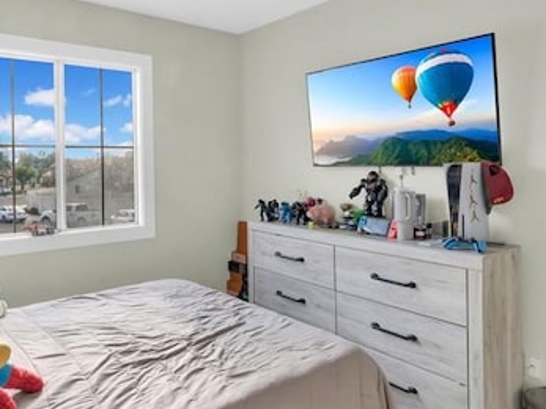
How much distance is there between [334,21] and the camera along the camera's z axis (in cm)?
320

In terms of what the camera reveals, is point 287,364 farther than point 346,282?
No

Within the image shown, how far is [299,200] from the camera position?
3.53 m

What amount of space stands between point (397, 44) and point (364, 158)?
74 cm

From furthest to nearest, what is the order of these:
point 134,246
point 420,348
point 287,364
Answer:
point 134,246 > point 420,348 > point 287,364

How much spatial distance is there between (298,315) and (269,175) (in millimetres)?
1217

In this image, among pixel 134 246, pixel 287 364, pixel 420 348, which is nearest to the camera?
pixel 287 364

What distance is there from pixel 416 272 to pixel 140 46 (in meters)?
2.42

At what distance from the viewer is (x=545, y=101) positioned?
2417mm

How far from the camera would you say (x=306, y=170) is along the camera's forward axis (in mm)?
3491

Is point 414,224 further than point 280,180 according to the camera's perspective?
No

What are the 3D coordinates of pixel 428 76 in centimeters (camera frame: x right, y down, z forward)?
(85, -73, 264)

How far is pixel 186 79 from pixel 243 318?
2.17 m

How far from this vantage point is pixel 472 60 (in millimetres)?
2531

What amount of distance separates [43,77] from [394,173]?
8.05 feet

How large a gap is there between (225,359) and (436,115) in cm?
185

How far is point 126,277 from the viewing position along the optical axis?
3.26m

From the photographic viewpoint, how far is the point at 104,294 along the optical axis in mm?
2362

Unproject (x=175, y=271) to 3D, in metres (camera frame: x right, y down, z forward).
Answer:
(-0.81, 0.54, 3.57)

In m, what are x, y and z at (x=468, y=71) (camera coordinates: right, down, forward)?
(1.01, -0.72, 2.54)

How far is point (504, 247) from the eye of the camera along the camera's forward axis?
98.0 inches

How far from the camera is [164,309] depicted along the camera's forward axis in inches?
87.0

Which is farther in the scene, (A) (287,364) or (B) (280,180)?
(B) (280,180)
